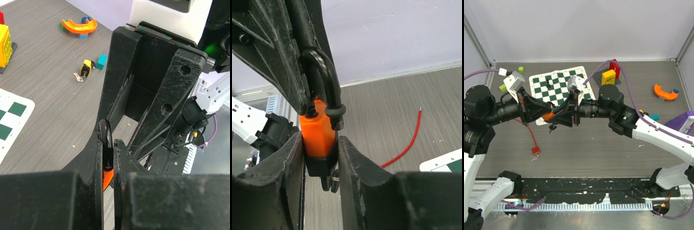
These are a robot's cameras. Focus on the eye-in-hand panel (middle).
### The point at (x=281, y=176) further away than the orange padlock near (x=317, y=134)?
no

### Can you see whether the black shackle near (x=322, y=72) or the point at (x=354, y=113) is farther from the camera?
the point at (x=354, y=113)

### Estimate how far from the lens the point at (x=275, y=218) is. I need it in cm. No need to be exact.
6 cm

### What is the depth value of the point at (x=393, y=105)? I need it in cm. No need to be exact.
61 cm

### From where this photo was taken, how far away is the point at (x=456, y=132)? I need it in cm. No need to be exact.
52 cm

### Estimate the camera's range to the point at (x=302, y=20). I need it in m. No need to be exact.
0.10 m

